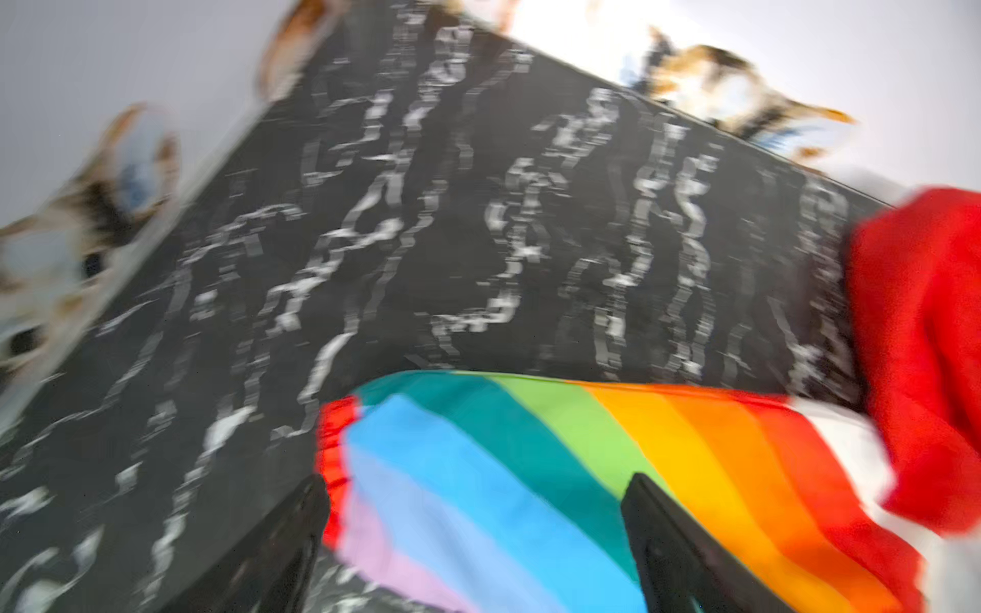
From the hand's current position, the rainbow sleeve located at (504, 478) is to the right.
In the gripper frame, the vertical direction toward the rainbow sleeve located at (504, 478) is down.
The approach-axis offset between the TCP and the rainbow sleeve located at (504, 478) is 8 cm.
